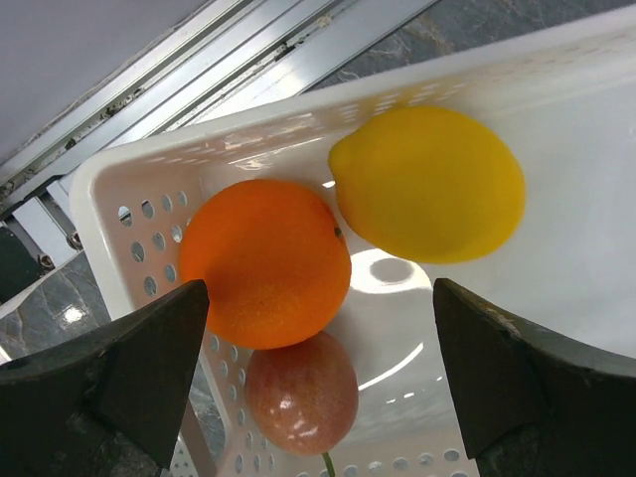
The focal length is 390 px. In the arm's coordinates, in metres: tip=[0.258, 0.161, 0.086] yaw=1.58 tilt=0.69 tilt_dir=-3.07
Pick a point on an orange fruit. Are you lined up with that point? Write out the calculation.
Orange fruit: at (265, 247)
Spot straight below the gripper: (318, 282)
Error right in the picture ≈ -0.020 m
Error up in the picture ≈ 0.015 m
Picture right, in the arm's axes = (cos(yaw), sin(yaw)) = (cos(1.58), sin(1.58)) = (-0.009, 1.000)
Picture up, in the arm's axes = (-sin(yaw), cos(yaw)) = (-1.000, -0.009)
Move = error right × picture right + error up × picture up = -0.020 × (-0.009, 1.000) + 0.015 × (-1.000, -0.009) = (-0.015, -0.020) m
Goal = tip + move = (0.258, 0.161) + (-0.015, -0.020) = (0.243, 0.141) m
Distance to move = √((-0.015)² + (-0.020)²) = 0.025 m
Lined up (within 0.02 m)? 0.025 ≥ 0.02, so no
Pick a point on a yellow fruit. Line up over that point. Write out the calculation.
Yellow fruit: at (431, 186)
Spot straight below the gripper: (318, 282)
Error right in the picture ≈ 0.045 m
Error up in the picture ≈ 0.039 m
Picture right, in the arm's axes = (cos(yaw), sin(yaw)) = (cos(1.58), sin(1.58)) = (-0.009, 1.000)
Picture up, in the arm's axes = (-sin(yaw), cos(yaw)) = (-1.000, -0.009)
Move = error right × picture right + error up × picture up = 0.045 × (-0.009, 1.000) + 0.039 × (-1.000, -0.009) = (-0.039, 0.045) m
Goal = tip + move = (0.258, 0.161) + (-0.039, 0.045) = (0.219, 0.206) m
Distance to move = √((-0.039)² + 0.045²) = 0.060 m
Lined up already (within 0.02 m)? 0.060 ≥ 0.02, so no
